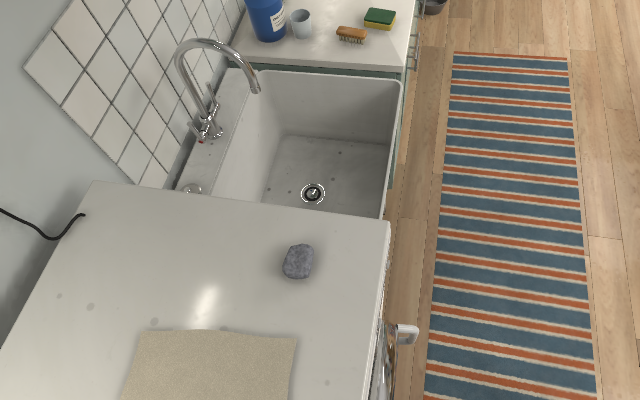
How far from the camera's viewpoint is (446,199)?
2025 mm

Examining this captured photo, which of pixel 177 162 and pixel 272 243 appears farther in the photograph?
pixel 177 162

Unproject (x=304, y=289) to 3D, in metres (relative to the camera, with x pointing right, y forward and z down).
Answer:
(-0.024, 0.640, 0.139)

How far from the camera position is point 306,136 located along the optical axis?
161.8 centimetres

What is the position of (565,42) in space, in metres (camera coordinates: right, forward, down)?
(1.453, 2.441, -0.932)

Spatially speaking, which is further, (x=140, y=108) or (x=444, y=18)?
(x=444, y=18)

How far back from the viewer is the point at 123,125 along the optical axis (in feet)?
3.20

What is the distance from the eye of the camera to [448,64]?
96.84 inches

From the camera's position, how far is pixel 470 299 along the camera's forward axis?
70.09 inches

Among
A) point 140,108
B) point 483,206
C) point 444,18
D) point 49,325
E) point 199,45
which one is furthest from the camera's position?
point 444,18

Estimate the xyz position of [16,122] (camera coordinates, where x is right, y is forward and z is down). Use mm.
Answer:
(-530, 719, -135)

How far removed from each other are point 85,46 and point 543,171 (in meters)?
1.99

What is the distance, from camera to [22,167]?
742mm

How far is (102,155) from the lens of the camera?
93.1 centimetres

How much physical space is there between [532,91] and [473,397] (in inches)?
64.49

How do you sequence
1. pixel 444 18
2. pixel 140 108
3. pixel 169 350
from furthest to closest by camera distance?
pixel 444 18 > pixel 140 108 > pixel 169 350

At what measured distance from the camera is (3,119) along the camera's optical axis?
69.6 centimetres

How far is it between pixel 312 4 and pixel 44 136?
1.05m

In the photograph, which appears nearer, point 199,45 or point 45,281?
point 45,281

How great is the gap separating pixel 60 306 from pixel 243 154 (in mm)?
760

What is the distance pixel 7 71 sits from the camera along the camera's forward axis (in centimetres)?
69.2

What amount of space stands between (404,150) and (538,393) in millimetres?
1241

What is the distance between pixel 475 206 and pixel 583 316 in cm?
63.1
